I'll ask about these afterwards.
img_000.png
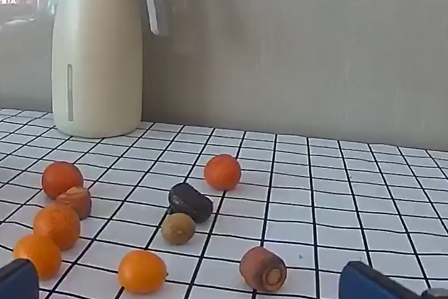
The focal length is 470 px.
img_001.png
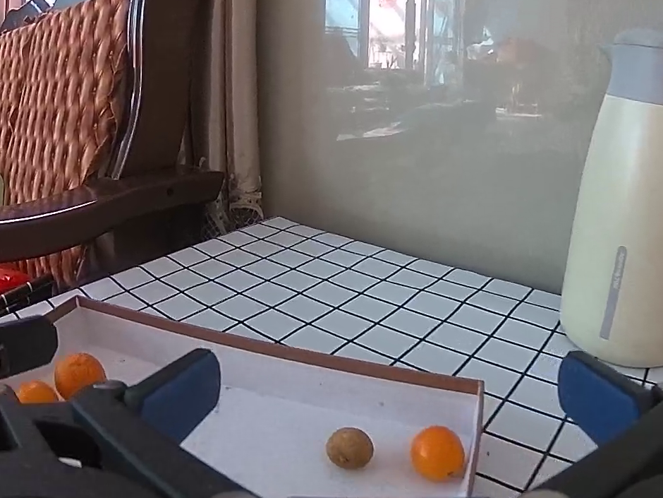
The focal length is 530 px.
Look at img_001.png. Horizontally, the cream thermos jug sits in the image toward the right.
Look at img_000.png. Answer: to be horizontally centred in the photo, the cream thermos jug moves right.
